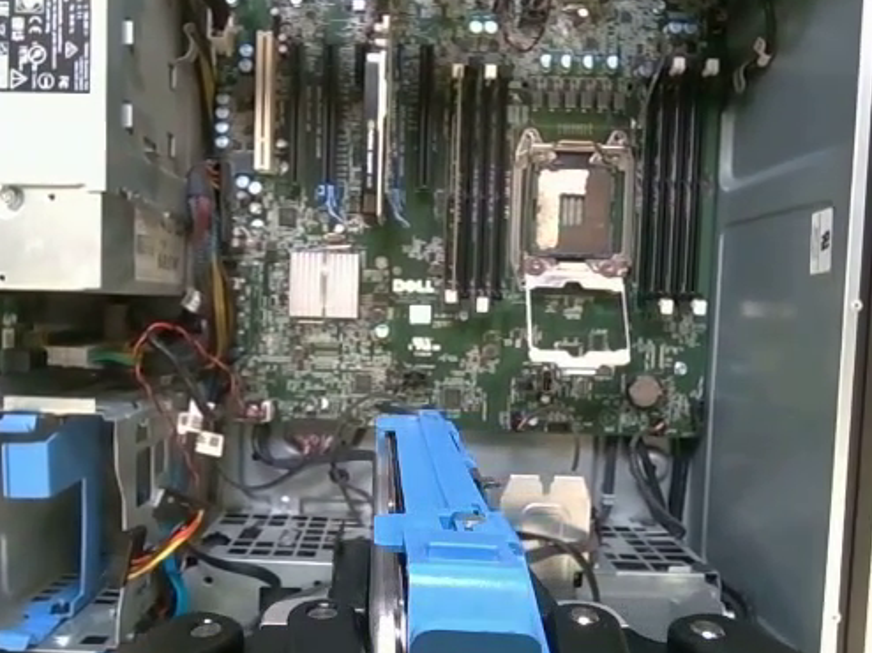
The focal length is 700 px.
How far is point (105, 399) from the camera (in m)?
0.35
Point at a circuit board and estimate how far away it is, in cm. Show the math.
Location: (563, 57)
Endpoints: (229, 180), (714, 198)
Apparent size = sqrt((714 - 229)^2 + (198 - 180)^2) = 485 px
True size: about 31.1 cm
Depth = focal length * true size / apparent size = 700 * 31.1 / 485 = 44.9 cm
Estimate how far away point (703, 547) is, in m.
0.46
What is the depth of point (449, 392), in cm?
45.6
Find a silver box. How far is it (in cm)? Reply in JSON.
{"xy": [78, 90], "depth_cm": 30.5}
